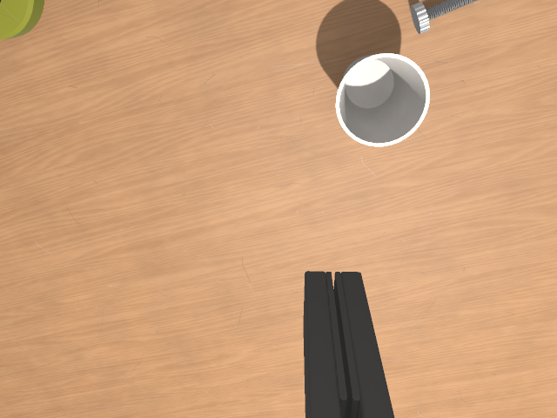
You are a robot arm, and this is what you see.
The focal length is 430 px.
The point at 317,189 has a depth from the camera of 0.449m.
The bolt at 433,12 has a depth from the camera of 0.355m.
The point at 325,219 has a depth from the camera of 0.464m.
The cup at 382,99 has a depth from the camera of 0.400m.
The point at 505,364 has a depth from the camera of 0.543m.
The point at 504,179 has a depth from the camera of 0.434m.
